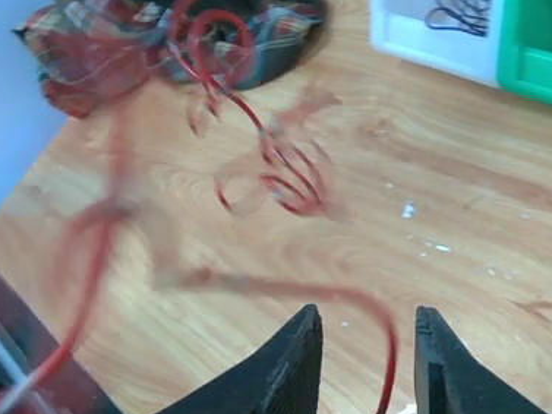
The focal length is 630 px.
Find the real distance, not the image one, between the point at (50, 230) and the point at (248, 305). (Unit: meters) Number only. 0.289
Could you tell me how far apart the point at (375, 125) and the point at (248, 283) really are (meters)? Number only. 0.151
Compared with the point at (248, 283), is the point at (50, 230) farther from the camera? Yep
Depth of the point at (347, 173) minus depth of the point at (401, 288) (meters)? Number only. 0.079
